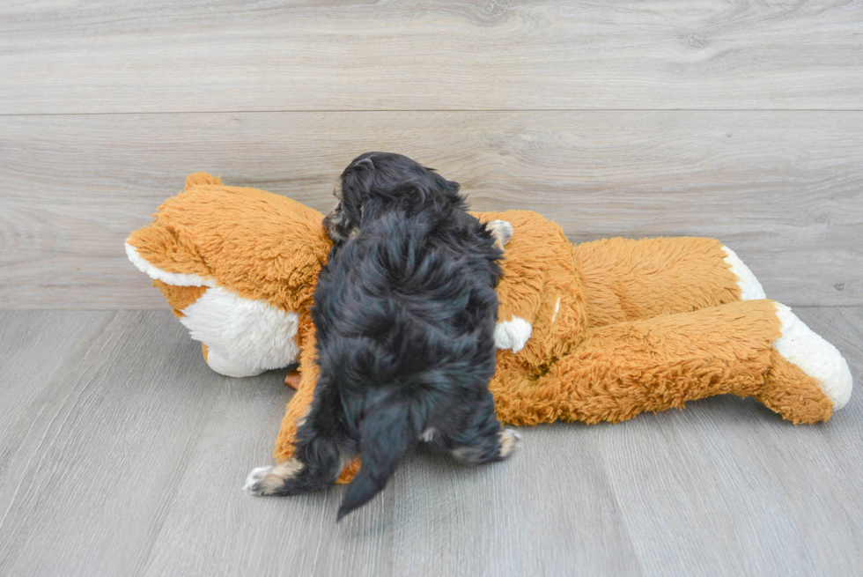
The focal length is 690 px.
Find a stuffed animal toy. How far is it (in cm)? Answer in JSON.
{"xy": [543, 326], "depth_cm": 63.4}
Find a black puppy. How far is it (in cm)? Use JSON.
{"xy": [397, 332], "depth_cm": 52.8}
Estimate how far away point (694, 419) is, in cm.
64.7
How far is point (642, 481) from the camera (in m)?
0.577
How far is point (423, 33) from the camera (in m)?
0.704
